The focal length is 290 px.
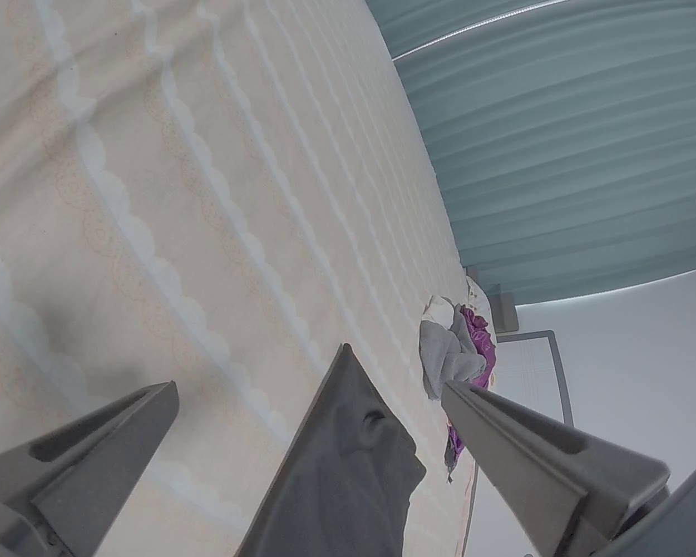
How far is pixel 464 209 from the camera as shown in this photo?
1.634 meters

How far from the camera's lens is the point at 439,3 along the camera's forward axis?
1.021m

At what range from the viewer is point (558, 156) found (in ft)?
4.191

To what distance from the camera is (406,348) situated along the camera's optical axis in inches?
19.89

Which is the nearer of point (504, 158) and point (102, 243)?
point (102, 243)

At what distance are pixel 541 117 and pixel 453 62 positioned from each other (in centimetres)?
52.6

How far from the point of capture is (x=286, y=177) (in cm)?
26.7

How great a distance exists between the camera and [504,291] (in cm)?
186.9

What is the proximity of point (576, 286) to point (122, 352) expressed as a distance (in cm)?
222.9

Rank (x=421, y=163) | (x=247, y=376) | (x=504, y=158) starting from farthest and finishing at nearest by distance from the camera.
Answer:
(x=504, y=158)
(x=421, y=163)
(x=247, y=376)

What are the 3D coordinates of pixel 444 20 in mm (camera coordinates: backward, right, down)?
(-1069, 521, -1240)

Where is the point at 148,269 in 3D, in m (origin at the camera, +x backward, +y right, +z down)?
(-0.140, -0.112, -0.003)

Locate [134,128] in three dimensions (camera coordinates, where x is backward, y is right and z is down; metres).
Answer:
(-0.133, -0.130, -0.091)

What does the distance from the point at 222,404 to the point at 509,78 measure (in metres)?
1.697

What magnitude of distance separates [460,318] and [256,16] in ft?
2.413

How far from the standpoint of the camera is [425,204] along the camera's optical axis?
34.96 inches

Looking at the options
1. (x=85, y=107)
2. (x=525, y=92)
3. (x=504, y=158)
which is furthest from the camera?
(x=504, y=158)

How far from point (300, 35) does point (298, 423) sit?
49.8 centimetres

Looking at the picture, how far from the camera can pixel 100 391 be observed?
0.107m

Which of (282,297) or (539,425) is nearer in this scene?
(539,425)

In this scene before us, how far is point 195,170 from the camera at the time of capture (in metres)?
0.175

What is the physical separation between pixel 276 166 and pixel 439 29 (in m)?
1.499

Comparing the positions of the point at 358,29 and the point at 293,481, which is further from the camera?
the point at 358,29
